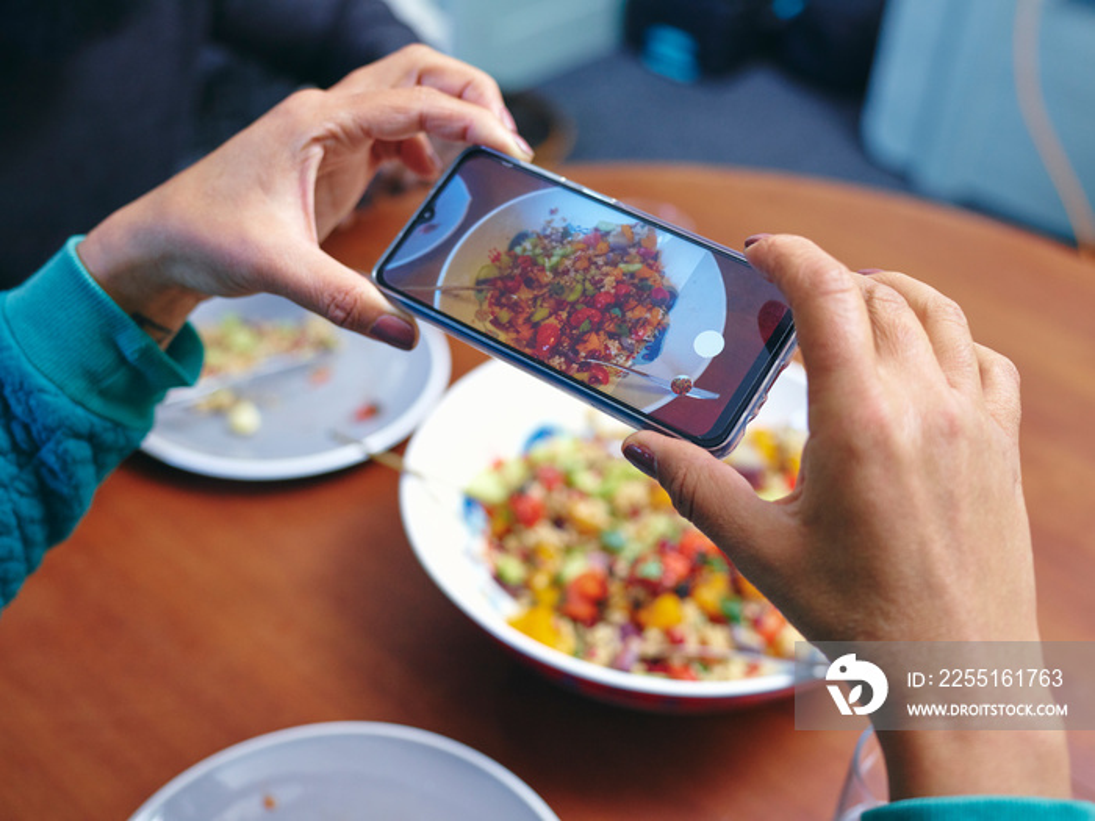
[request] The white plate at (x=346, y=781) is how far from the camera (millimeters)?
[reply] 742 mm
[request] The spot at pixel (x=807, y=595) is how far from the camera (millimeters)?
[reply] 573 mm
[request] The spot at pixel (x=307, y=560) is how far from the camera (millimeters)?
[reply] 886 mm
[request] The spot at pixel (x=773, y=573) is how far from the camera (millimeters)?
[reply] 580 mm
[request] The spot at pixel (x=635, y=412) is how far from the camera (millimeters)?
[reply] 674 mm
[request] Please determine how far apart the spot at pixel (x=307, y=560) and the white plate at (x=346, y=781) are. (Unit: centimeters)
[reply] 18.9 cm
